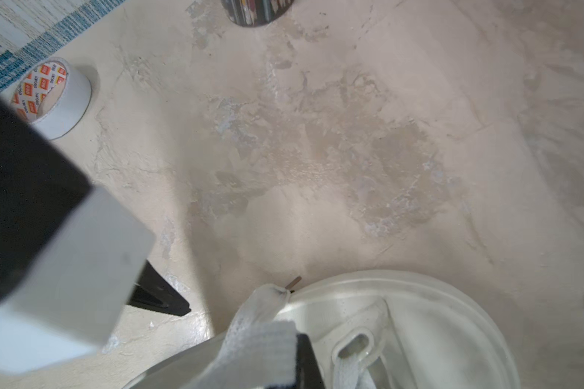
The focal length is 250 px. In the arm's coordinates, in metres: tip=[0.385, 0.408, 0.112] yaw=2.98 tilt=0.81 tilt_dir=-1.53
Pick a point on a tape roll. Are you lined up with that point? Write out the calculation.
Tape roll: pixel (40, 89)
Where the gripper would land if lowered vertically: (318, 327)
Gap right in the picture ≈ -0.338 m
Gap up in the picture ≈ 0.253 m
Picture right, in the arm's axes = (cos(yaw), sin(yaw)) = (cos(2.98), sin(2.98)) = (-0.987, 0.161)
Picture up, in the arm's axes = (-sin(yaw), cos(yaw)) = (-0.161, -0.987)
Move = gap right * picture right + gap up * picture up = -0.338 * (-0.987, 0.161) + 0.253 * (-0.161, -0.987) = (0.293, -0.304) m
New position = tip + move = (0.385, 0.408) + (0.293, -0.304) = (0.678, 0.104) m
Length of the move = sqrt(0.293^2 + (-0.304)^2) = 0.422 m
Lined up (within 0.02 m)? 0.422 >= 0.02, so no
